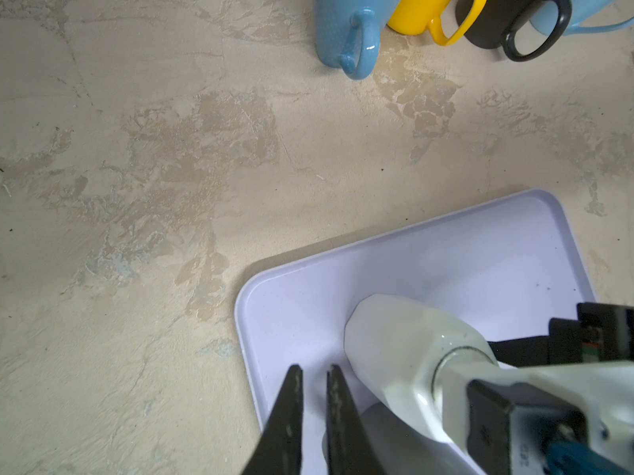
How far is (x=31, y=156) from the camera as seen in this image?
23.3cm

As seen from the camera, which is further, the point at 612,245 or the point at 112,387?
the point at 612,245

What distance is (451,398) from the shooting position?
140 millimetres

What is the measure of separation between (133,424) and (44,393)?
0.234 feet

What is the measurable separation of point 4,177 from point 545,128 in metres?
0.573

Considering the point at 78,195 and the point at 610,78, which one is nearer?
the point at 78,195

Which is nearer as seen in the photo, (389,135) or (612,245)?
(389,135)

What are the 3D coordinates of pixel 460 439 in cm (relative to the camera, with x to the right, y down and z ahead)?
(6.9, 9.2, 13.0)

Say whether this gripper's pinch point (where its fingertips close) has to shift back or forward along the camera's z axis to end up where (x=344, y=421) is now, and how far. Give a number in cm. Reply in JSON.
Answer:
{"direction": "back", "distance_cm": 2.3}

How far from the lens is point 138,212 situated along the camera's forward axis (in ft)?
0.792

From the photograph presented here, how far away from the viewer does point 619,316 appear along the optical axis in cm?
14.9

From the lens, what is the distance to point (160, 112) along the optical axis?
25.5 cm

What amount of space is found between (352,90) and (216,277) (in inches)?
9.18

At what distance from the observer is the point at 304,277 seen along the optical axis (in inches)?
10.10

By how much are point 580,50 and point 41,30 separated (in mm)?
637

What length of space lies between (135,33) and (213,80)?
8.5cm

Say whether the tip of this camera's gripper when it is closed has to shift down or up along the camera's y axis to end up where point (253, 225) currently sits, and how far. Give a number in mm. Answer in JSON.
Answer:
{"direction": "up", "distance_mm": 59}

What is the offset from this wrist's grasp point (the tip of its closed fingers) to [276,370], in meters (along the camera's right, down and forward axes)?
(-0.037, 0.063, 0.146)

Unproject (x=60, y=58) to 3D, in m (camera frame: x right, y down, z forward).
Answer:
(-0.239, -0.157, 0.246)

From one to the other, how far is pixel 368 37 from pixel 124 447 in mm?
361

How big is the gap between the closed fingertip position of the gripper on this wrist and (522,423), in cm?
7.6

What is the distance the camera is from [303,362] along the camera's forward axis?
0.811 ft

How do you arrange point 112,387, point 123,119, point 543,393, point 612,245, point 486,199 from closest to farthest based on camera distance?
1. point 543,393
2. point 112,387
3. point 123,119
4. point 486,199
5. point 612,245

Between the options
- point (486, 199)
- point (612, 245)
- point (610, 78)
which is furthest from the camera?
point (610, 78)

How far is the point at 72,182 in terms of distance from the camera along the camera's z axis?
236 mm

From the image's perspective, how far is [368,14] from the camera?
0.204 m

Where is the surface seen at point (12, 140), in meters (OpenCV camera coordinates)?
(-0.265, -0.080, 0.232)
